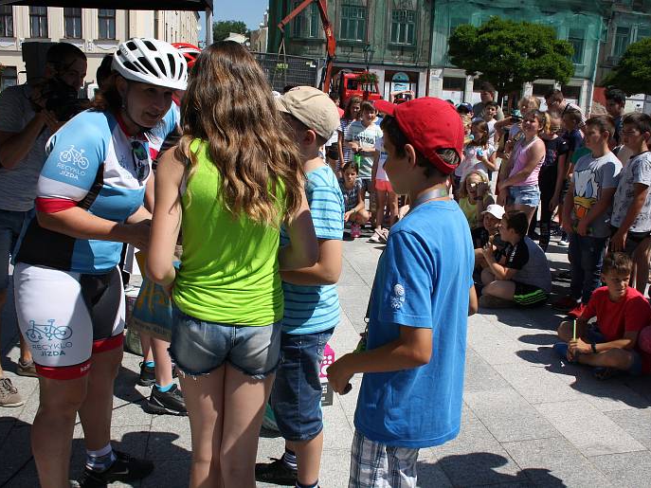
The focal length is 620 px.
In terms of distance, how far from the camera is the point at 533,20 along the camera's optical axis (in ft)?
158

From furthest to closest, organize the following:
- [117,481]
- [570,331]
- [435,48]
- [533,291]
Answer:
[435,48]
[533,291]
[570,331]
[117,481]

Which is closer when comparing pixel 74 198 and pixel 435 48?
pixel 74 198

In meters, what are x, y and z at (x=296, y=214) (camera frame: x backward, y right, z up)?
(-2.07, -0.10, 0.10)

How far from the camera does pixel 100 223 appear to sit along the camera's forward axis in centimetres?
215

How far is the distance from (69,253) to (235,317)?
2.49ft

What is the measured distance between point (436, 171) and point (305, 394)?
1085 millimetres

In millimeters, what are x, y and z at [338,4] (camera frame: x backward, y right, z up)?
(-44848, 958, 17393)

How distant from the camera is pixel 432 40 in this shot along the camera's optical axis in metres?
46.3

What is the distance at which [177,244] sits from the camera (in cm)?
232

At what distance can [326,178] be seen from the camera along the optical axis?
2.37 meters

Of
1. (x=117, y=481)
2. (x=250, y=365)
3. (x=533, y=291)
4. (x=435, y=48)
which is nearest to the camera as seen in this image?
(x=250, y=365)

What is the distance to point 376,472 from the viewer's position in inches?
77.5

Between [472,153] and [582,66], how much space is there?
47.2 m

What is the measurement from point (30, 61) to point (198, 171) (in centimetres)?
176

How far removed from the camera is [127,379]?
387cm

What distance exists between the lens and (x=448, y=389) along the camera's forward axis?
6.35ft

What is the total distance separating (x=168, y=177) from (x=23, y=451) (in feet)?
6.40

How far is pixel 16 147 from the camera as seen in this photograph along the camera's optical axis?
3109 mm

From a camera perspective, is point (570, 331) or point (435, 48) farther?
point (435, 48)

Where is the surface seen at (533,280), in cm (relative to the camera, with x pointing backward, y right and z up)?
(-579, 194, -35)

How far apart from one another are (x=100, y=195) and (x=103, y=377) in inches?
35.0

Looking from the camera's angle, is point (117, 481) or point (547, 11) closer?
point (117, 481)
